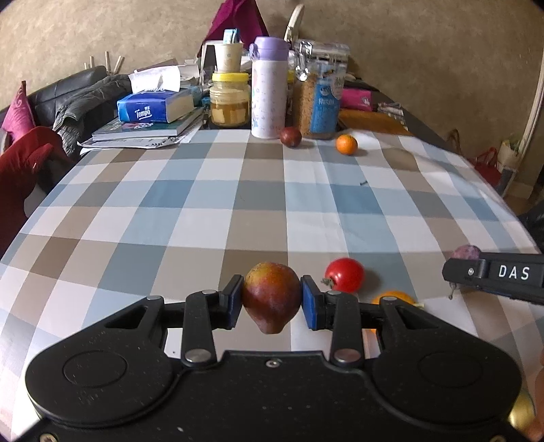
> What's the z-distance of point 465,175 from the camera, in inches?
16.5 in
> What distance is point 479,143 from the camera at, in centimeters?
149.8 cm
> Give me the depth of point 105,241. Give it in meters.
0.248 m
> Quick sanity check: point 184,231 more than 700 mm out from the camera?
No
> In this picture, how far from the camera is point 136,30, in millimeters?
1081 mm
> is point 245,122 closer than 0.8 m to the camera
Yes
